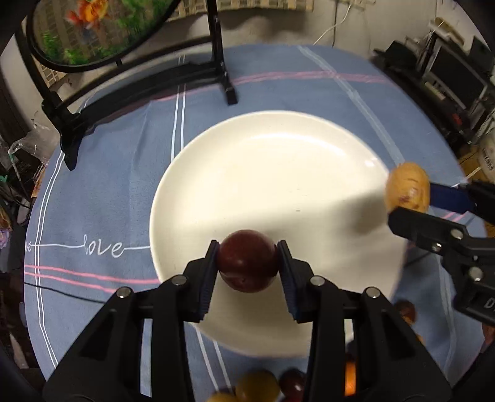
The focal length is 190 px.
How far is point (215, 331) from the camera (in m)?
0.119
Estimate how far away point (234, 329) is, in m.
0.126
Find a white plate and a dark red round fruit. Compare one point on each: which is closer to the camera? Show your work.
White plate: pixel (278, 173), depth ≈ 20.7 cm
Dark red round fruit: pixel (247, 264), depth ≈ 9.6 cm
Depths: 9.6 < 20.7
Answer: dark red round fruit
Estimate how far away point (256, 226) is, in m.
0.182
